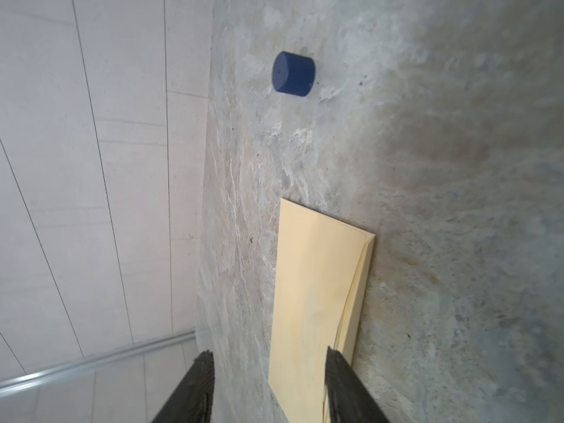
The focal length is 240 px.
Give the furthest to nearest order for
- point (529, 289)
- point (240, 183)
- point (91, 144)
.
1. point (91, 144)
2. point (240, 183)
3. point (529, 289)

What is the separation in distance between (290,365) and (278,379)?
0.044m

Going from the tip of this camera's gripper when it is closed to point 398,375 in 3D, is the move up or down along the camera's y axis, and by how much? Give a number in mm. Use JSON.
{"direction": "down", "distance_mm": 32}

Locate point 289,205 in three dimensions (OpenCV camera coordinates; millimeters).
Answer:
(6, -4, 227)

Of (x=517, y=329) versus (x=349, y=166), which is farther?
(x=349, y=166)

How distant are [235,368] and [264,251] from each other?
25.9 centimetres

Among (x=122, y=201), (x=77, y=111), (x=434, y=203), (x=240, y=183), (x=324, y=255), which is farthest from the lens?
(x=122, y=201)

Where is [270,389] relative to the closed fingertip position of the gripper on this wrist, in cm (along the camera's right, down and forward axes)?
(-0.8, 15.1, 19.1)

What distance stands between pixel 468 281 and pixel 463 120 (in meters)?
0.065

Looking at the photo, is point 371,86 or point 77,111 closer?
point 371,86

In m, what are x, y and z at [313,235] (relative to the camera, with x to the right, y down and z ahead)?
(0.025, 0.020, 0.197)

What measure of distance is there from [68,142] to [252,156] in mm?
377

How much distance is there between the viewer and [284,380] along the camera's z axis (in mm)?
251

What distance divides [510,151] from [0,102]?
60.1 centimetres

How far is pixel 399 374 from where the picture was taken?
135 mm

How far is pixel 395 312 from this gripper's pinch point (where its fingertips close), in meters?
0.085

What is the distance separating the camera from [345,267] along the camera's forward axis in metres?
0.168

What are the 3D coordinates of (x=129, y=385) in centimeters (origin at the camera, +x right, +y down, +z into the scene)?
(-46.7, 49.9, 67.0)

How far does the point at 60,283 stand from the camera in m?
0.534

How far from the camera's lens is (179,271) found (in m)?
0.677

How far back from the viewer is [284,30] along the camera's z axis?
8.79 inches

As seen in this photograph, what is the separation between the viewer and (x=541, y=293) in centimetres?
8.8

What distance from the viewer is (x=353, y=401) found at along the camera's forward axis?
6.4 centimetres

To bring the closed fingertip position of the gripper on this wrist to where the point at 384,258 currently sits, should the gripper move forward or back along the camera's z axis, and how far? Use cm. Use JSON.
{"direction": "forward", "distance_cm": 5.2}

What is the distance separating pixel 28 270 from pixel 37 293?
7.1 cm

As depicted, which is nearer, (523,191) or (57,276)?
(523,191)

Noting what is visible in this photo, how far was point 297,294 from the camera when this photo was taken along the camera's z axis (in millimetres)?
221
